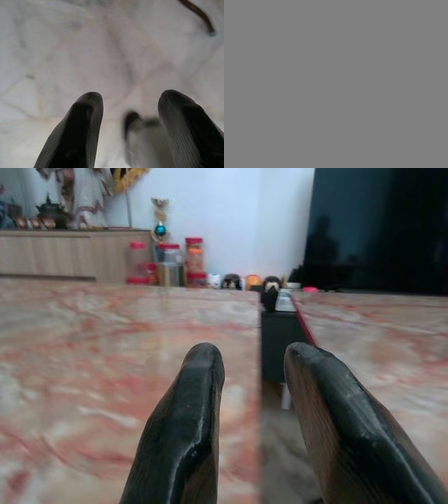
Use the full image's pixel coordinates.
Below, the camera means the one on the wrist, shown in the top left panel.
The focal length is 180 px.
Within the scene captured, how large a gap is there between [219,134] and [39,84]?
666 millimetres

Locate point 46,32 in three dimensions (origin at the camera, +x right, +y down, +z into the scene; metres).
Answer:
(-0.267, -0.210, 0.723)

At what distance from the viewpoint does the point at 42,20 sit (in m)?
0.747

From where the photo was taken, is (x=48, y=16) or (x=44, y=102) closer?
(x=44, y=102)

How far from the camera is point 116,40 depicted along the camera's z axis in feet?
2.210

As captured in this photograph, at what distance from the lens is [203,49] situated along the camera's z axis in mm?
770

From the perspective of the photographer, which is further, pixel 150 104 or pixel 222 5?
pixel 222 5

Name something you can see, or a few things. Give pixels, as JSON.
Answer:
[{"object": "floor", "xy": [65, 48]}]

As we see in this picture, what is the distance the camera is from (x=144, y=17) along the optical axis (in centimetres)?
72.7

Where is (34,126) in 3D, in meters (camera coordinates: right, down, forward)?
(-0.279, 0.154, 0.641)

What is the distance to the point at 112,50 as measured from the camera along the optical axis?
0.665 meters

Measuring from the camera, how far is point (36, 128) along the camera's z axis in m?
0.640

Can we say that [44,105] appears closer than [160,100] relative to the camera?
No

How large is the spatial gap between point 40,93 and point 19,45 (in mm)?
226

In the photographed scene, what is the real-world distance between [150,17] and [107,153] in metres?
0.571

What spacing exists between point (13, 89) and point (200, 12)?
2.600ft

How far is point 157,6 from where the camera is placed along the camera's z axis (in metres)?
0.766

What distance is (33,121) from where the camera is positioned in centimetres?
64.2
